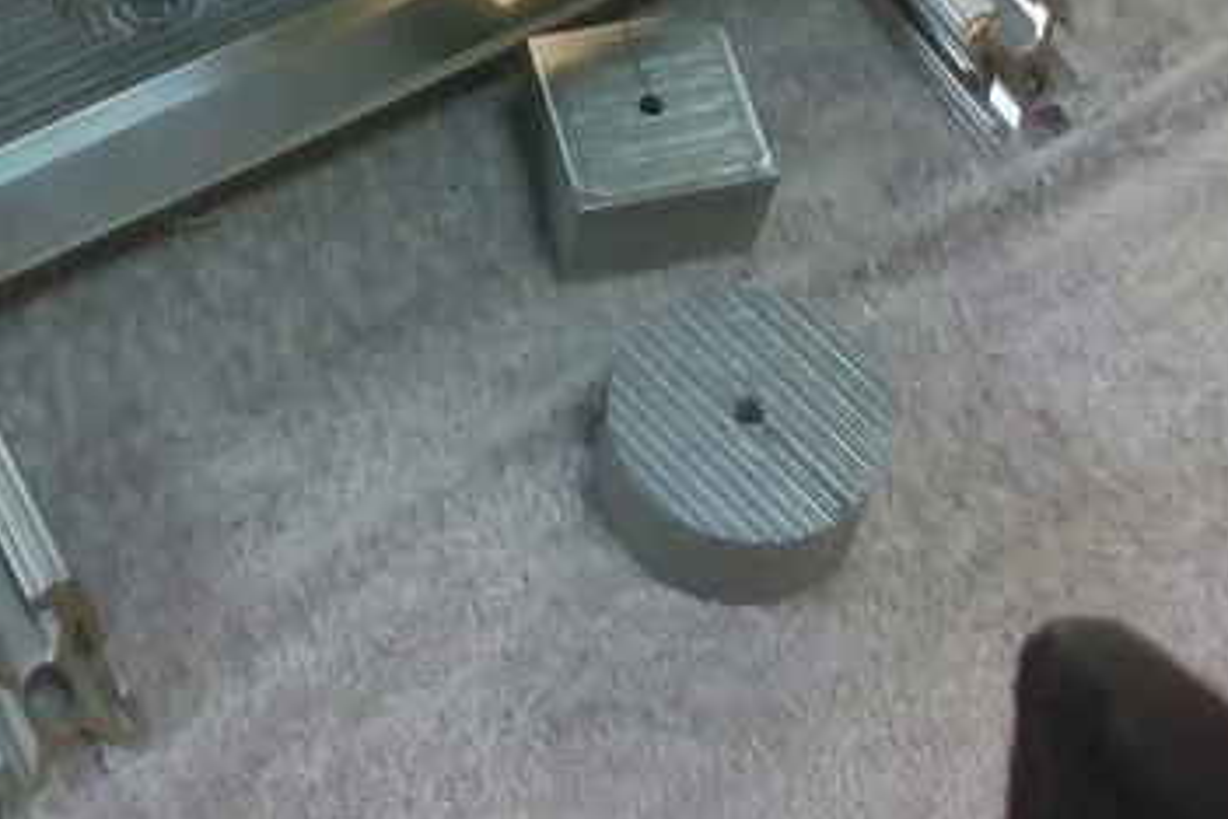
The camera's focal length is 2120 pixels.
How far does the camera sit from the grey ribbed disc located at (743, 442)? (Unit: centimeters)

Approx. 36.4 centimeters.

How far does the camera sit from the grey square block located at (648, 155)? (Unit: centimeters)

Approx. 39.4 centimeters.

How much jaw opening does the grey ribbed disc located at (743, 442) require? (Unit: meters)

Approx. 0.046 meters.

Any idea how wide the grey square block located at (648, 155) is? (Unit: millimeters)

Approx. 44 millimeters.

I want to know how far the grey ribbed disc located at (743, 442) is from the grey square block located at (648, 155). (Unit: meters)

Approx. 0.058 meters.

